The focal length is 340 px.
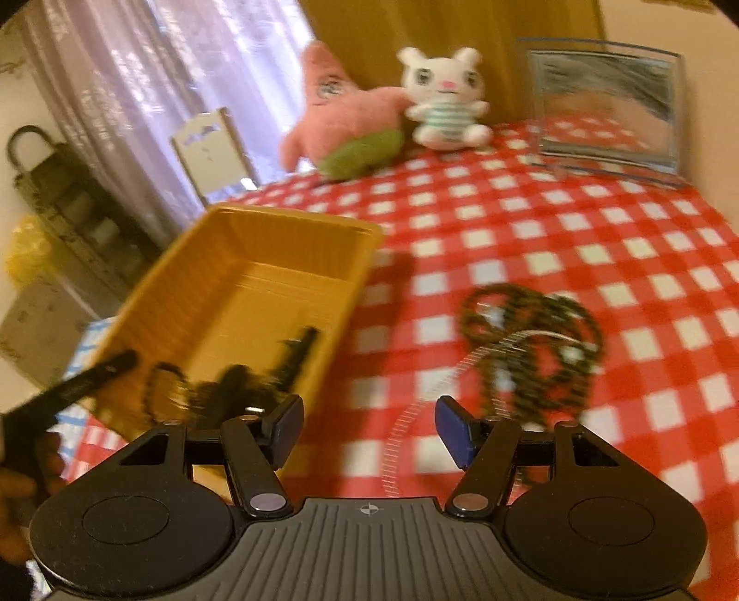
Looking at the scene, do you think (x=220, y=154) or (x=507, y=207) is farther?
(x=220, y=154)

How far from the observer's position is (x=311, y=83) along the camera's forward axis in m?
0.45

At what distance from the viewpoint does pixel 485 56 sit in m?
0.42

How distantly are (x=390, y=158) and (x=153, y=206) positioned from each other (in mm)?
1845

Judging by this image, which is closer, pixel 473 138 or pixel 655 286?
pixel 655 286

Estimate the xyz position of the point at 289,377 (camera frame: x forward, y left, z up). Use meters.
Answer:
(0.258, 0.061, -0.044)

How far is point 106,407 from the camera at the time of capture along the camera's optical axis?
0.715 ft

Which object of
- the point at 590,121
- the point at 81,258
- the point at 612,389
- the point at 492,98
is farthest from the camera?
the point at 81,258

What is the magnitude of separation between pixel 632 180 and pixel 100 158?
2.37m

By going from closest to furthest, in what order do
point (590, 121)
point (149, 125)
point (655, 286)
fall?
1. point (655, 286)
2. point (590, 121)
3. point (149, 125)

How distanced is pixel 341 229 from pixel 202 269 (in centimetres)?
16.2

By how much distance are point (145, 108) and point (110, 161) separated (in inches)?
18.75

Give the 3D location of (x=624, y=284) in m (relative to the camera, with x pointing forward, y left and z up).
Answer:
(0.236, -0.218, 0.031)

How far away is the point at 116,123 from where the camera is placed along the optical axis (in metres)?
1.25

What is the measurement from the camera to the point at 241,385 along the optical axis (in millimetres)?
273

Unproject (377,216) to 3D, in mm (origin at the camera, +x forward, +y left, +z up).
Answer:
(428, -10, 133)

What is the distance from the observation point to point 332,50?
44.5cm

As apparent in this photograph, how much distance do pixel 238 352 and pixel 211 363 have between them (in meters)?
0.03

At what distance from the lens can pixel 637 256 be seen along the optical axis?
0.25m

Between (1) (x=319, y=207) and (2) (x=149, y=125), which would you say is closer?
(1) (x=319, y=207)

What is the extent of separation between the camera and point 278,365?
11.43 inches

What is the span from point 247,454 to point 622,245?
1.136ft

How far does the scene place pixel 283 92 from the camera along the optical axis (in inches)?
47.34
